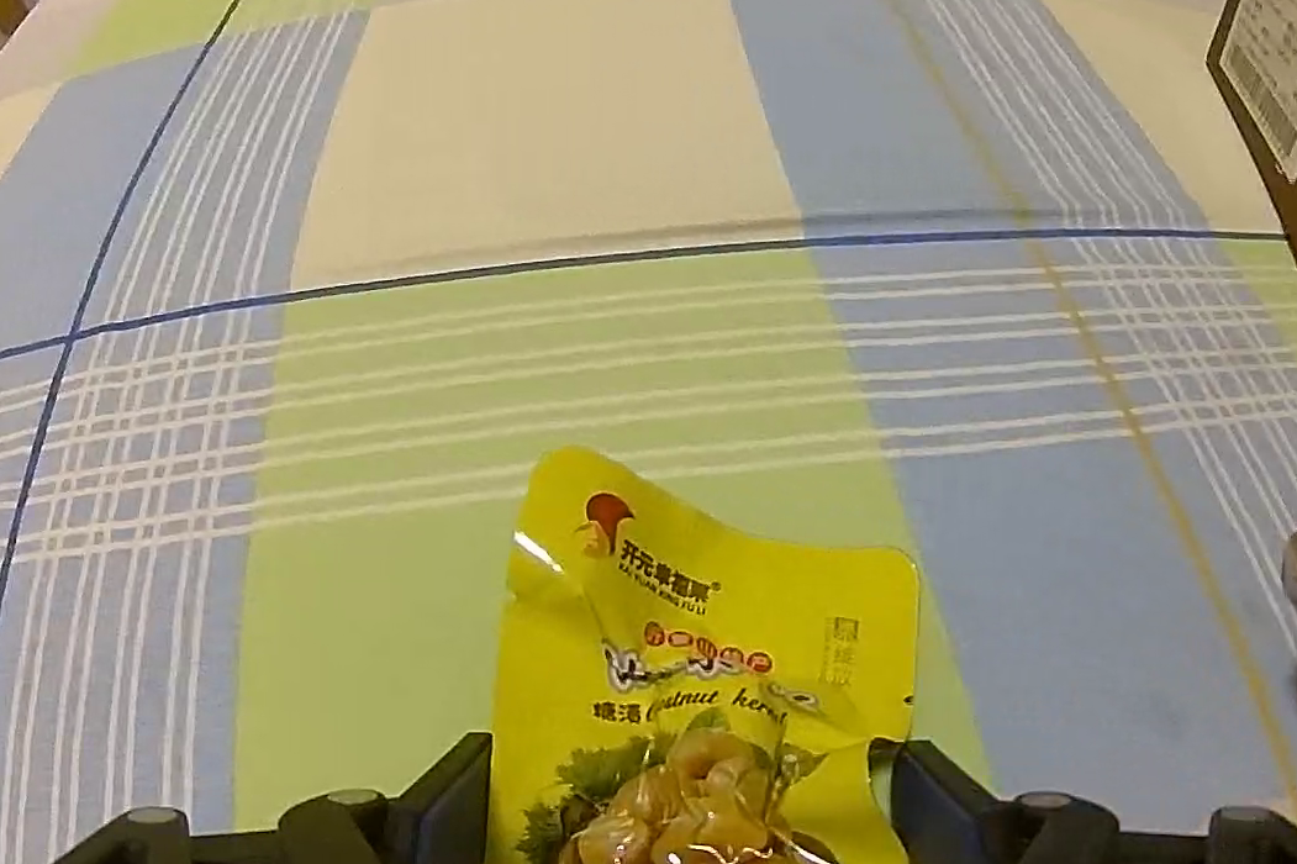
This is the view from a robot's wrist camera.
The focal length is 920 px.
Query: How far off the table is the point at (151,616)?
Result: The point at (151,616) is 0.0 centimetres above the table.
